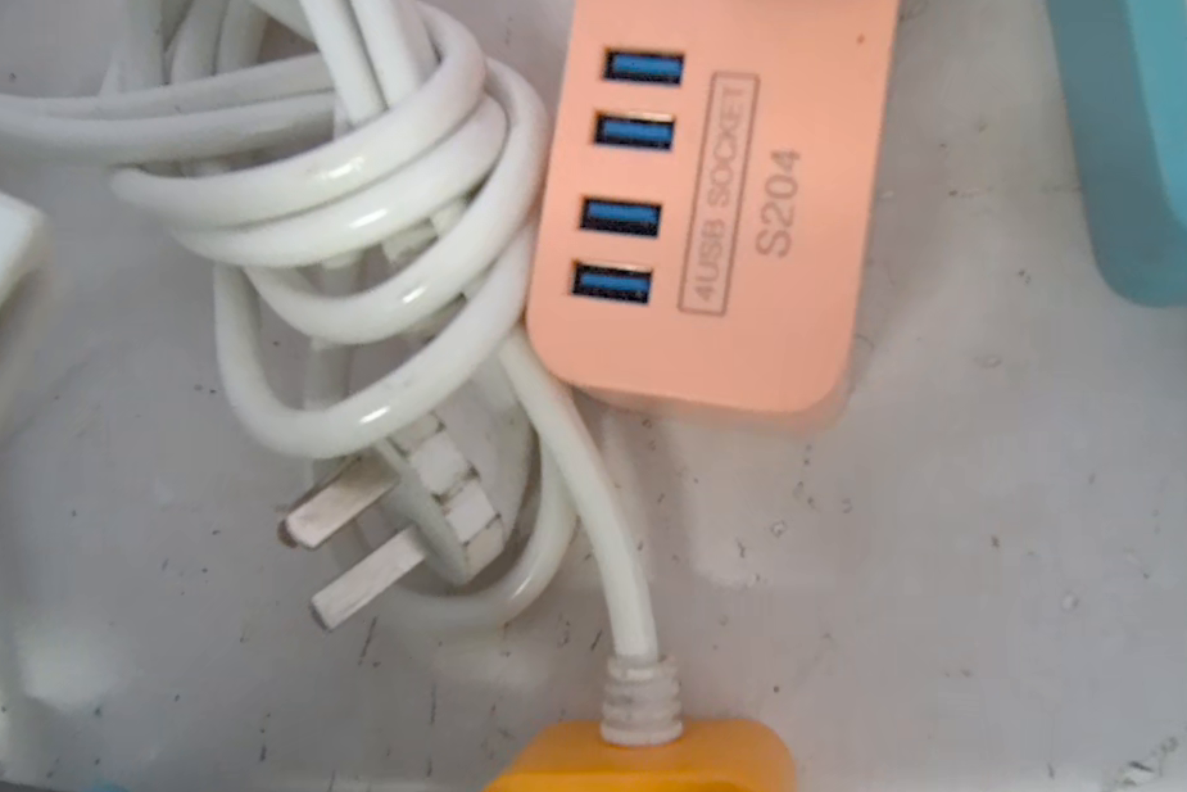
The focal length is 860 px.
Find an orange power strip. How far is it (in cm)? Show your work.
Position in the image: (696, 288)
Edge pixels: (571, 40), (887, 85)
Size in pixels = √((887 - 571)² + (85 - 40)²) = 319 px
Physical size ≈ 4.8 cm
Distance = focal length · physical size / size in pixels = 860 · 4.8 / 319 = 12.9 cm
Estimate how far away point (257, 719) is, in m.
0.169
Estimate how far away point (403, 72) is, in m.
0.129
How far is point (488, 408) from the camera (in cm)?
14.8
